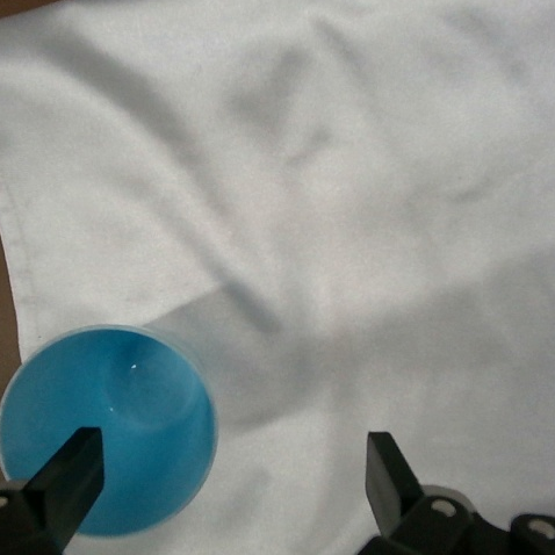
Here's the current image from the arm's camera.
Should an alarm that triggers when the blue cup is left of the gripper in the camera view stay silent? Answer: No
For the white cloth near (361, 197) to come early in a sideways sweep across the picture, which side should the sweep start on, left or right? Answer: Right
